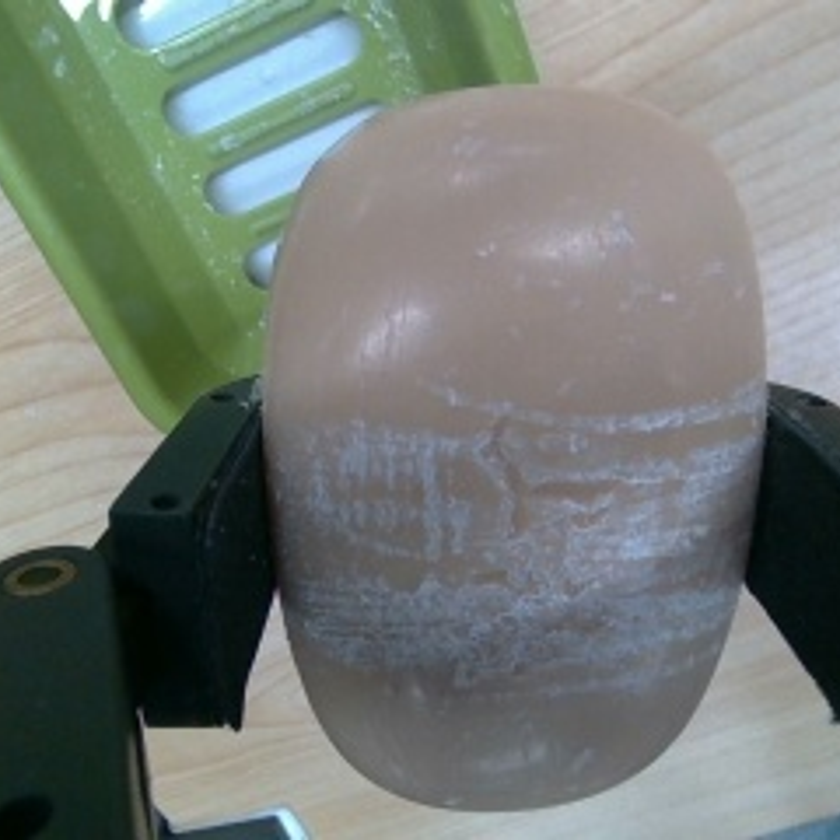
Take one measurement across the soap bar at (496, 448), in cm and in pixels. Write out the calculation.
Physical span ≈ 4.7 cm
Edges: (267, 448), (757, 448)
Span in the image = 757 - 267 = 490 px
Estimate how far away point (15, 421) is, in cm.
19.3
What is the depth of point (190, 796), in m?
0.254
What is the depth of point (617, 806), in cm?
25.4
